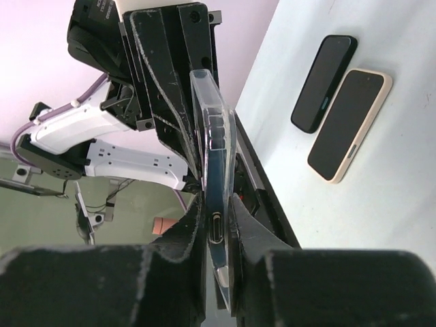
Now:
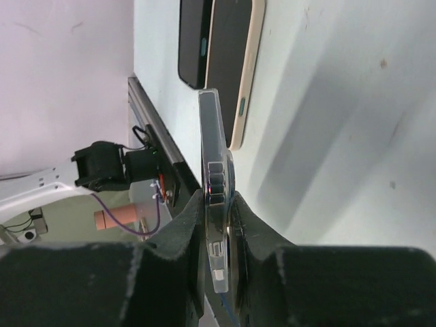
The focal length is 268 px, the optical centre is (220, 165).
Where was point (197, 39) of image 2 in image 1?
[322, 96]
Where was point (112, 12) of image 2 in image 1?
[234, 62]
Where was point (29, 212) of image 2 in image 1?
[107, 198]
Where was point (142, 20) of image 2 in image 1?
[259, 72]
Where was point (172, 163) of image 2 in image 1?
[255, 188]
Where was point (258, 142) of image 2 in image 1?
[359, 180]
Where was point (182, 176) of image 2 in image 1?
[263, 201]
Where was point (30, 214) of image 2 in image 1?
[107, 201]
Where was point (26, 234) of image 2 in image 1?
[97, 217]
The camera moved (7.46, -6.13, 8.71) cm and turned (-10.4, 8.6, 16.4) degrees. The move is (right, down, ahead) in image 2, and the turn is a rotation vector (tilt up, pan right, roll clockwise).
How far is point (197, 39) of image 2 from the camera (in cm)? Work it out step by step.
Match in image 1: (322, 96)
Lens distortion: small
Corrected for the turn = (322, 96) rotated by (10.4, -8.6, -16.4) degrees = (253, 24)
Shift in x = 253 - 197 = 56 px
Pixels from centre = 253 - 220 = 33 px
Depth = (focal length × move right - pixels from centre × move ahead) / shift = (268 × 7.46 - 33 × 8.71) / 56 = (1999.28 - 287.43) / 56 = 1711.85 / 56 = 30.6 cm
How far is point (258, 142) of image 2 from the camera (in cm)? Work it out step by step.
Match in image 1: (359, 180)
Lens distortion: small
Corrected for the turn = (359, 180) rotated by (10.4, -8.6, -16.4) degrees = (306, 100)
Shift in x = 306 - 258 = 48 px
Pixels from centre = 306 - 220 = 86 px
Depth = (focal length × move right - pixels from centre × move ahead) / shift = (268 × 7.46 - 86 × 8.71) / 48 = (1999.28 - 749.06) / 48 = 1250.22 / 48 = 26.0 cm
